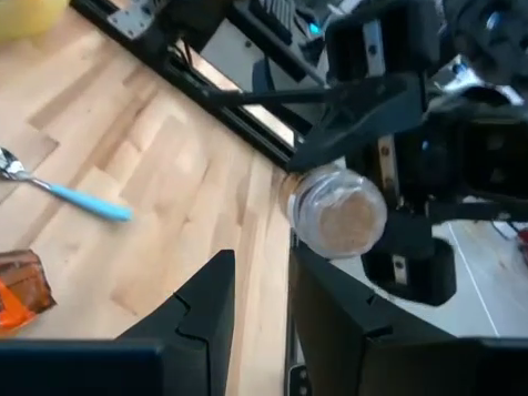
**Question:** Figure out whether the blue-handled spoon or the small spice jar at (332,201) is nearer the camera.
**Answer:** the small spice jar

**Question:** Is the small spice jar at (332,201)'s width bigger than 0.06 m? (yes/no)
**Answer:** no

